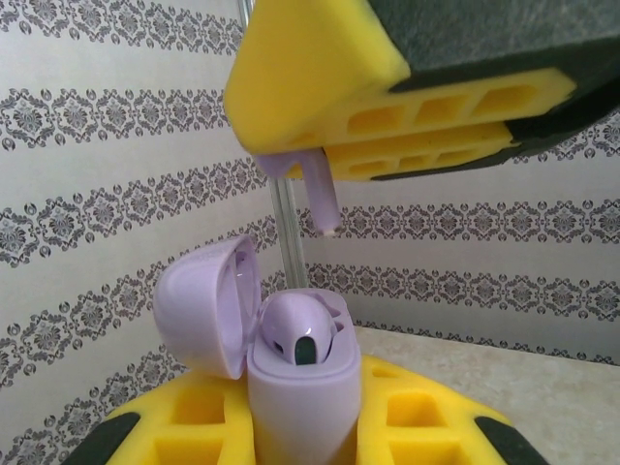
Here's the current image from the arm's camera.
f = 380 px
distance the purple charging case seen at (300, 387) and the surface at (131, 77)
That's roughly 639 mm.

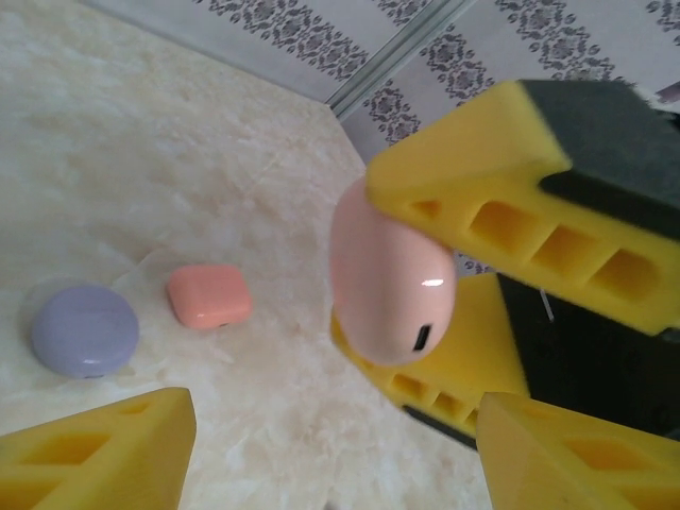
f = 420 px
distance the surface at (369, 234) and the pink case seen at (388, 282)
That's roughly 12 mm.

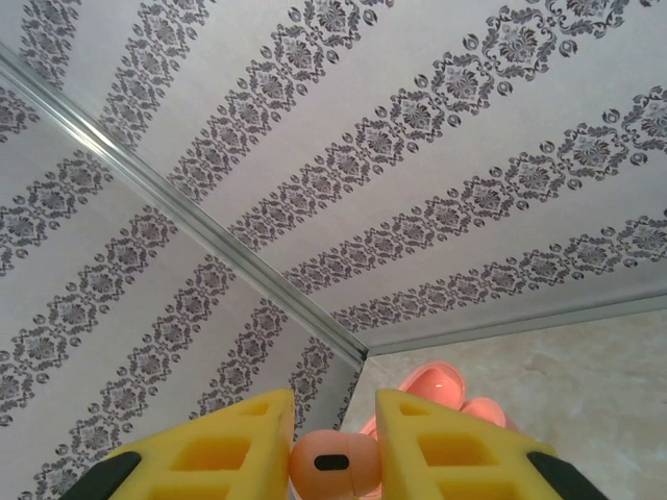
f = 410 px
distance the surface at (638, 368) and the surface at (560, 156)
That's roughly 245 mm.

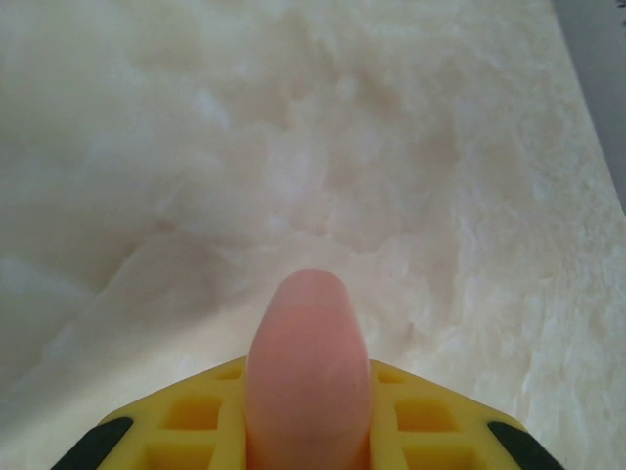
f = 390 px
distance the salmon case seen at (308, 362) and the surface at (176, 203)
That's roughly 95 mm.

